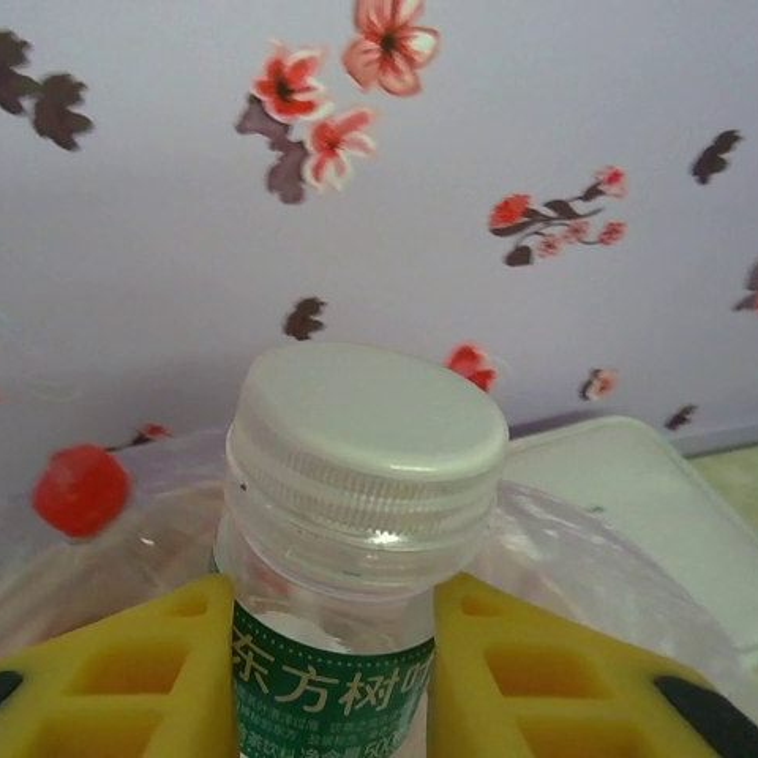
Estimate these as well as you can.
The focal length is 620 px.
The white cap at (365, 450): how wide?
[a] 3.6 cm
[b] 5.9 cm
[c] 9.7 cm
[a] 3.6 cm
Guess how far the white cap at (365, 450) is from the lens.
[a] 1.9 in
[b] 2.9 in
[b] 2.9 in
